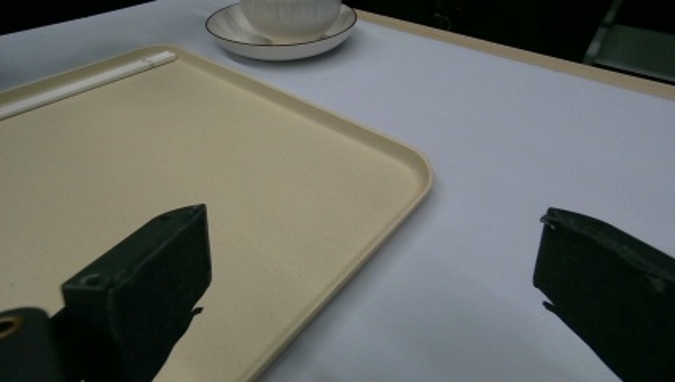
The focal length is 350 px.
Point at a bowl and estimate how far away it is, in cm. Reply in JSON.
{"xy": [292, 21], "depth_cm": 37.0}
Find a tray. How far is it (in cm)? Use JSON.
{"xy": [179, 134], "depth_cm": 29.0}
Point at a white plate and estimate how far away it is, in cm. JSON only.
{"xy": [228, 26], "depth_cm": 42.7}
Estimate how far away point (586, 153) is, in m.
0.266
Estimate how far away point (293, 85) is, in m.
0.353
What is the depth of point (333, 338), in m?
0.169
